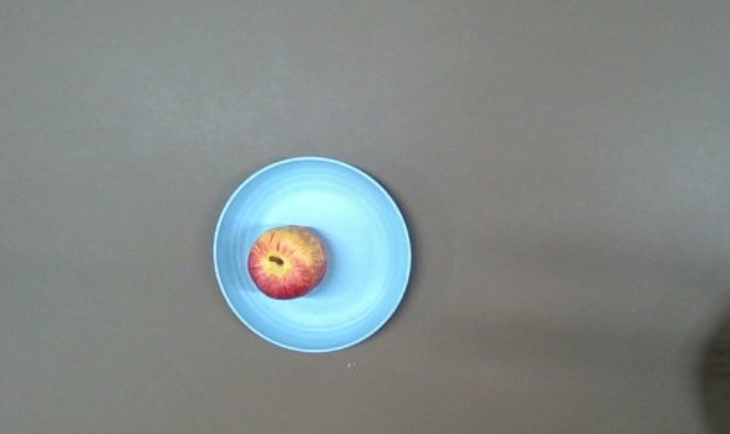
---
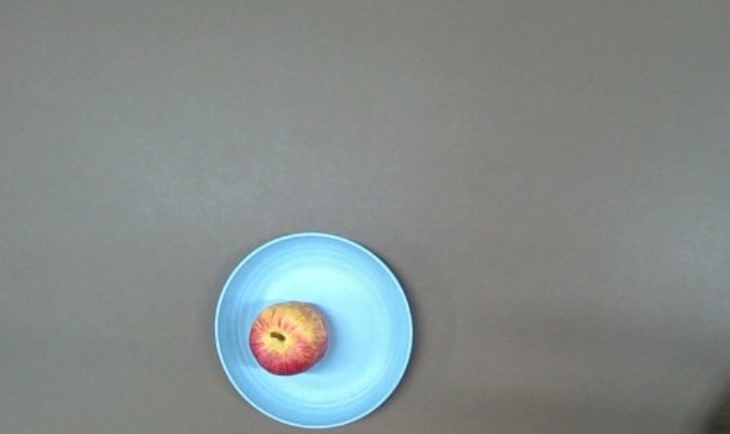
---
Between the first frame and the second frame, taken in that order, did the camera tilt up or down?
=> Up
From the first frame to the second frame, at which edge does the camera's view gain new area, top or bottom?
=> Top
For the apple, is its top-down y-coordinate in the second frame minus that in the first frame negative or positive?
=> Positive
